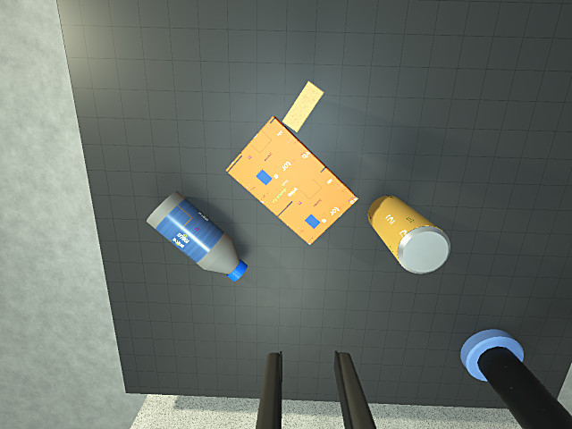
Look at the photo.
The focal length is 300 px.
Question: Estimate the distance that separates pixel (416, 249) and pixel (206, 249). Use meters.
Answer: roughly 0.25 metres

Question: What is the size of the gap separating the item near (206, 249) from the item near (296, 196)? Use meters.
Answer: roughly 0.07 metres

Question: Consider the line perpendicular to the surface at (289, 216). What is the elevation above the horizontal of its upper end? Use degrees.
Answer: roughly 90 degrees

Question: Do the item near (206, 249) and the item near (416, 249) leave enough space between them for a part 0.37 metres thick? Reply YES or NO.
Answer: NO

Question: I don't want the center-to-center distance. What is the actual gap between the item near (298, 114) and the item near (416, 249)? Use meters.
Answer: roughly 0.15 metres

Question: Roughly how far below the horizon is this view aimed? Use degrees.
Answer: roughly 72 degrees

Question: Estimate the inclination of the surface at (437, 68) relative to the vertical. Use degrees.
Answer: roughly 90 degrees

